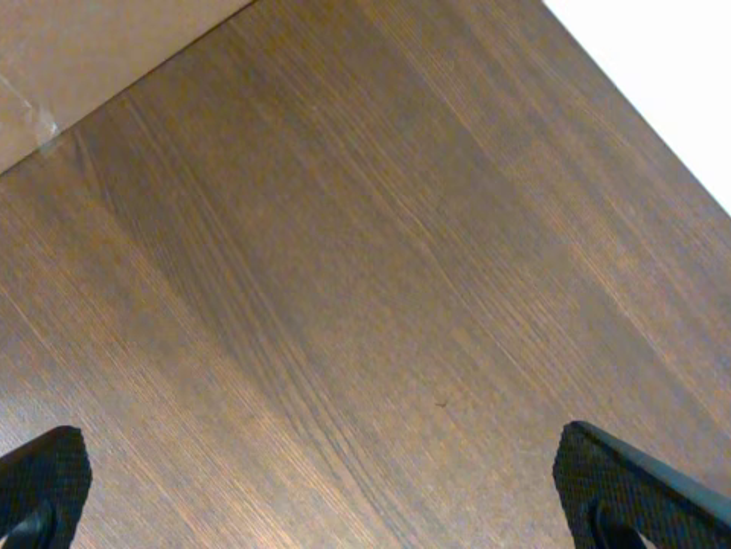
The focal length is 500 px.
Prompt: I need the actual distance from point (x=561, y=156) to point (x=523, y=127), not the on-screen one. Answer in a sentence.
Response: I'd say 43 mm.

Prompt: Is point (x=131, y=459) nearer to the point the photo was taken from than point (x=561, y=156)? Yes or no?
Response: yes

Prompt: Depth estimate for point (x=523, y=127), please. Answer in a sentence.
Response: The camera is 455 mm from point (x=523, y=127).

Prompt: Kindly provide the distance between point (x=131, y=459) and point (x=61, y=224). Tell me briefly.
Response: 183 mm or so.

